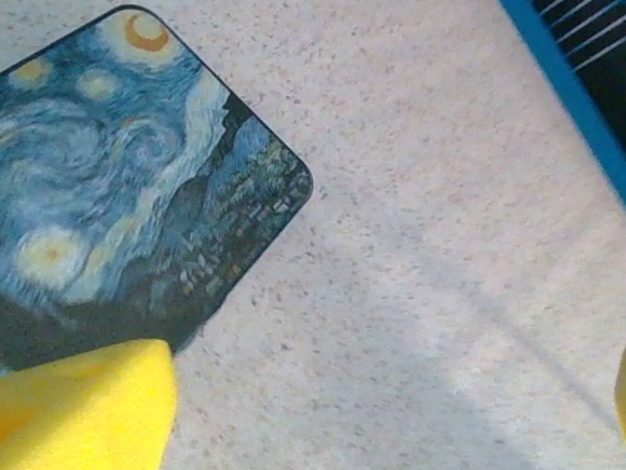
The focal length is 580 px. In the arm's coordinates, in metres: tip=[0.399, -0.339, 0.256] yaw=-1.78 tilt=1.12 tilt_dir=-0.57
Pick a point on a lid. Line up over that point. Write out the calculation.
Lid: pixel (77, 191)
Going straight down, the gripper lands at: (97, 445)
Error right in the picture ≈ -0.043 m
Error up in the picture ≈ 0.086 m
Picture right, in the arm's axes = (cos(yaw), sin(yaw)) = (cos(-1.78), sin(-1.78)) = (-0.208, -0.978)
Picture up, in the arm's axes = (-sin(yaw), cos(yaw)) = (0.978, -0.208)
Move = error right * picture right + error up * picture up = -0.043 * (-0.208, -0.978) + 0.086 * (0.978, -0.208) = (0.093, 0.024) m
Goal = tip + move = (0.399, -0.339) + (0.093, 0.024) = (0.492, -0.315) m
Length of the move = sqrt(0.093^2 + 0.024^2) = 0.096 m
Already lined up (within 0.02 m)? 0.096 >= 0.02, so no
